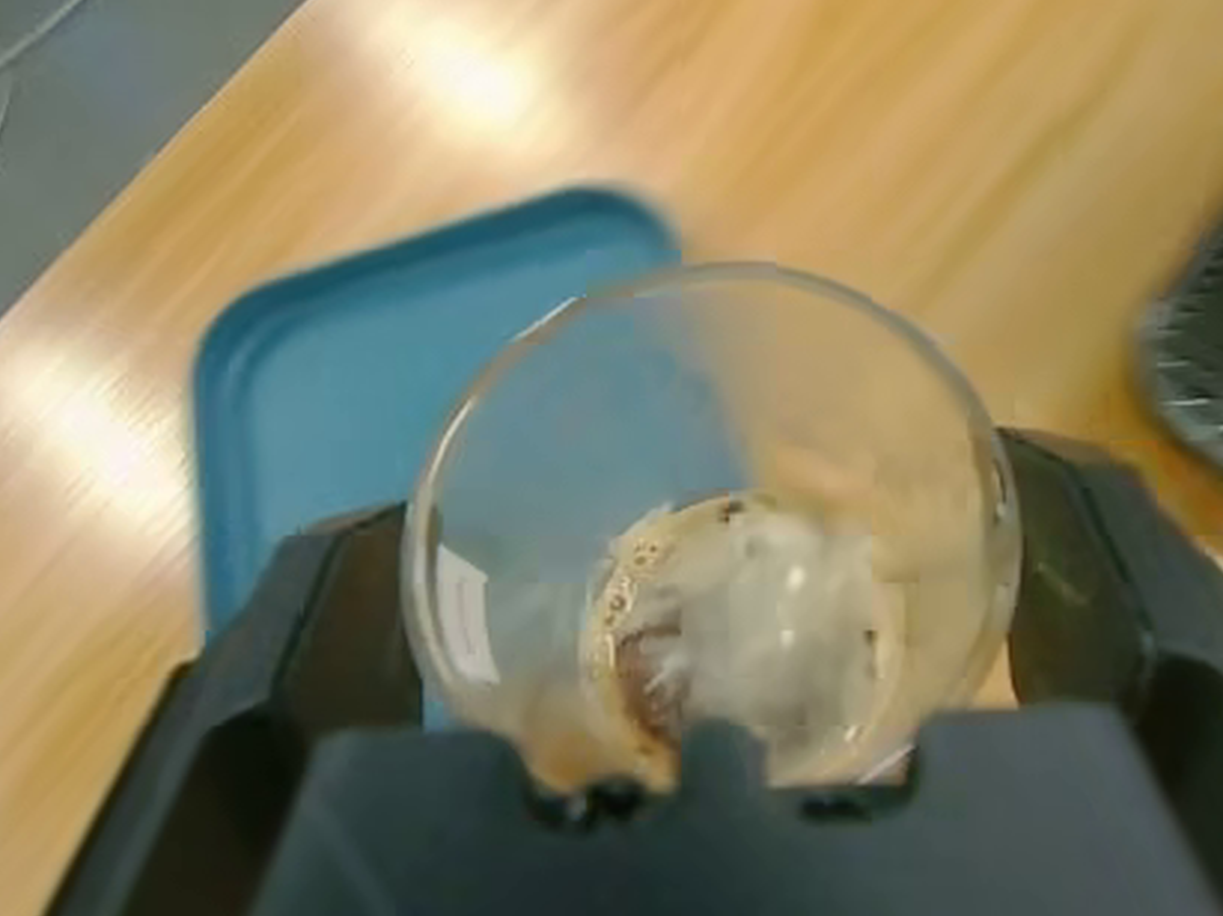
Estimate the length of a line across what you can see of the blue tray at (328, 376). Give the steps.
True size ≈ 16.1 cm
Opposite edges: (197, 484), (614, 193)
Size in the image = √((614 - 197)² + (484 - 193)²) = 508 px
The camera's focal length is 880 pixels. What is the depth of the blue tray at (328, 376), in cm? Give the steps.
Distance from the camera = focal length × true size / size in the image = 880 × 16.1 / 508 = 27.9 cm
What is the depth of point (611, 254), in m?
0.284
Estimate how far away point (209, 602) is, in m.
0.267
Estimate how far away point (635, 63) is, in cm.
30.3
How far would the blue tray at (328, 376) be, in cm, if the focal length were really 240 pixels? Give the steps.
Distance from the camera = focal length × true size / size in the image = 240 × 16.1 / 508 = 7.6 cm
